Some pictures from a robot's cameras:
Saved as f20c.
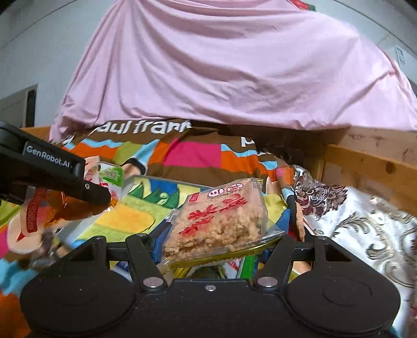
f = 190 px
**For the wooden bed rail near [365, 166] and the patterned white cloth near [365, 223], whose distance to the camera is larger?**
the wooden bed rail

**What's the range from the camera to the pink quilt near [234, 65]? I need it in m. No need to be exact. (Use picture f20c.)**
0.54 m

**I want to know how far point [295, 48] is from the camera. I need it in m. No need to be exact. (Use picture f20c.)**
0.47 m

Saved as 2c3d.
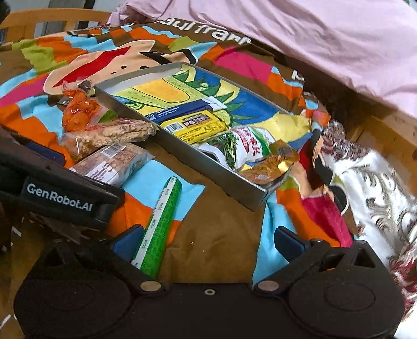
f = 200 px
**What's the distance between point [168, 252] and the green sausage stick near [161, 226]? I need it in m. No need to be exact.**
0.02 m

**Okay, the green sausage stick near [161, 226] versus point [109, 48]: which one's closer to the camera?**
the green sausage stick near [161, 226]

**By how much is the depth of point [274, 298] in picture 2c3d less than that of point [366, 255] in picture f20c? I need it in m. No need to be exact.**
0.14 m

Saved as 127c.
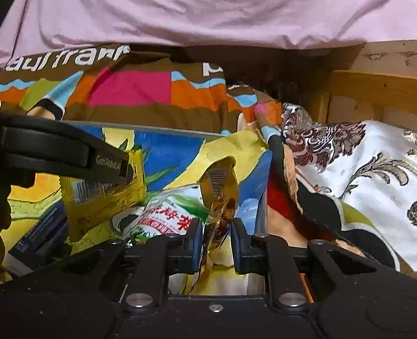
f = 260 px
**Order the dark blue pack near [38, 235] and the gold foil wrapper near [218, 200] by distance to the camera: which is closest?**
the gold foil wrapper

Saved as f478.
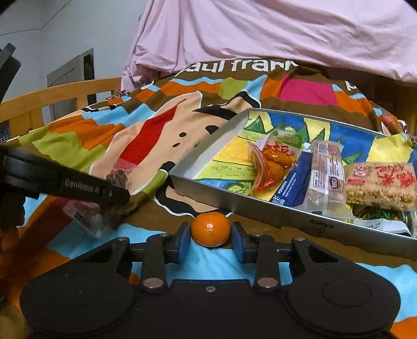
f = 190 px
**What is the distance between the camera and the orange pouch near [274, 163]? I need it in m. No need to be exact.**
0.23 m

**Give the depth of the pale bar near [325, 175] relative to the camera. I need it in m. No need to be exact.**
0.17 m

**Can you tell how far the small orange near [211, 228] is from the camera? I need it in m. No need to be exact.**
0.14 m

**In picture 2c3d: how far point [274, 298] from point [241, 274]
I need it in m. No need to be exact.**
0.09 m

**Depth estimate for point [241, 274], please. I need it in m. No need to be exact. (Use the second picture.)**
0.13 m

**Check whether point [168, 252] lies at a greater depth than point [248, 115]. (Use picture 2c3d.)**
no

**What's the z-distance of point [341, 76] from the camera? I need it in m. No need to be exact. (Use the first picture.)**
0.44 m

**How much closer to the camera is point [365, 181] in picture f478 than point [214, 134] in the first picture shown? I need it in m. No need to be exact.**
0.41 m

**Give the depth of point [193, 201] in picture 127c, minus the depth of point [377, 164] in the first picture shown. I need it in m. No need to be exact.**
-0.07 m

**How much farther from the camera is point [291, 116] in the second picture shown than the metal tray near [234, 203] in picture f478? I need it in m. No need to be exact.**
0.17 m

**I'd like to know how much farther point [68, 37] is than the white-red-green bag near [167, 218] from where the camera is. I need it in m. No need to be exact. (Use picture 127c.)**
0.31 m

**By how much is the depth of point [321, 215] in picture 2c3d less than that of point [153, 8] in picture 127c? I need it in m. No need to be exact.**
0.31 m

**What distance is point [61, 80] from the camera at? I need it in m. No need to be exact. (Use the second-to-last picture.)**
0.43 m

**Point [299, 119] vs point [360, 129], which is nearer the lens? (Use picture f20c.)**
point [360, 129]

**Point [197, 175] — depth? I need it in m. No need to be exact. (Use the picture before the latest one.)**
0.30 m

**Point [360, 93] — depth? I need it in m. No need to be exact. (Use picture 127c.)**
0.40 m

